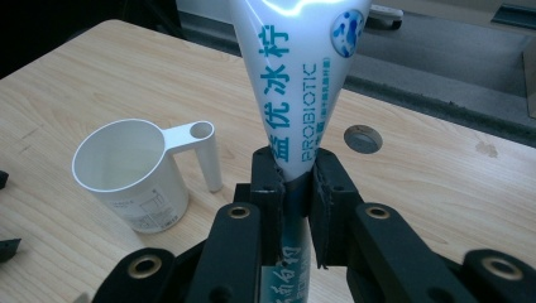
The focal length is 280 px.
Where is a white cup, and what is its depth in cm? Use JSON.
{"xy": [125, 168], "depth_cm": 27.2}
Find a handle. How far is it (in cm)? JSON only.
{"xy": [190, 135], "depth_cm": 23.4}
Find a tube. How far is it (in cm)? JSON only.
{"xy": [298, 34], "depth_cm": 6.4}
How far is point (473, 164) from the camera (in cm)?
33.4
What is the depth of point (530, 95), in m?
1.263
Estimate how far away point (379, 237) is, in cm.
6.1
